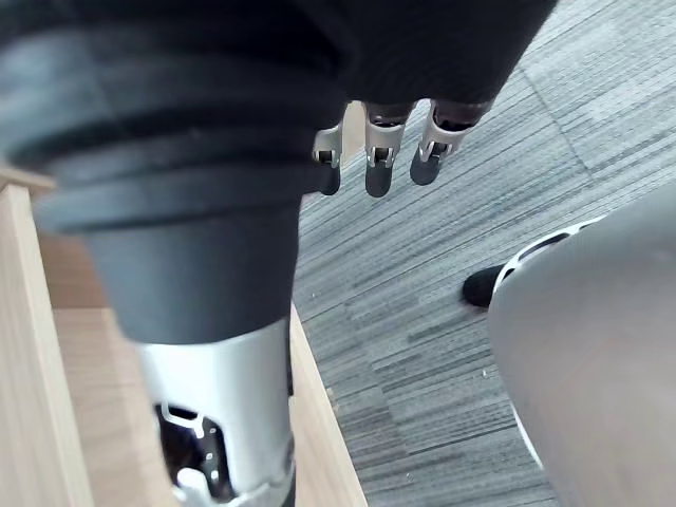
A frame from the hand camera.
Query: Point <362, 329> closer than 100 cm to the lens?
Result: Yes
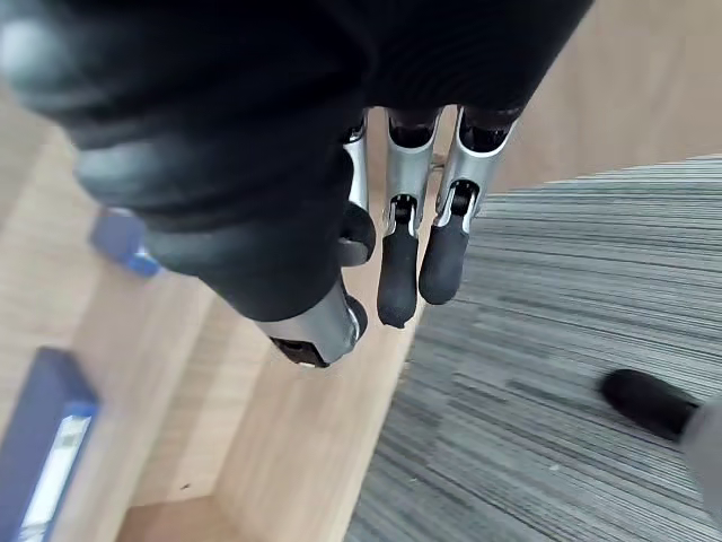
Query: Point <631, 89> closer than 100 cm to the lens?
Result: Yes
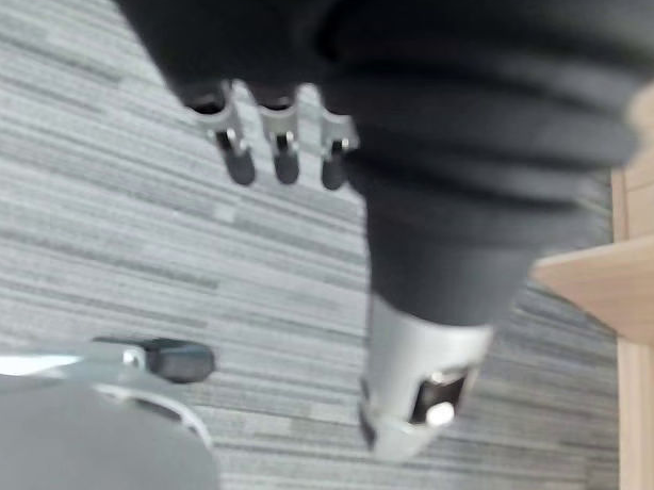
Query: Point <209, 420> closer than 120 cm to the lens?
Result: Yes
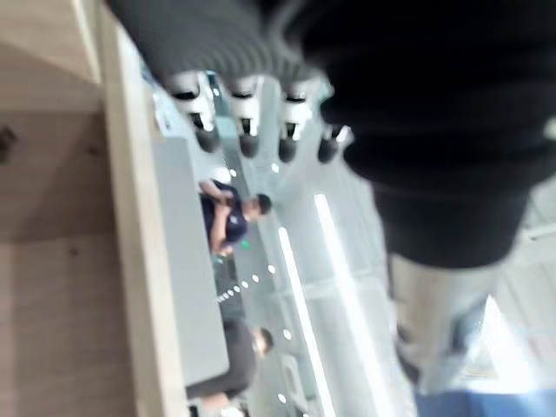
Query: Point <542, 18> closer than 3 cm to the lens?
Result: No
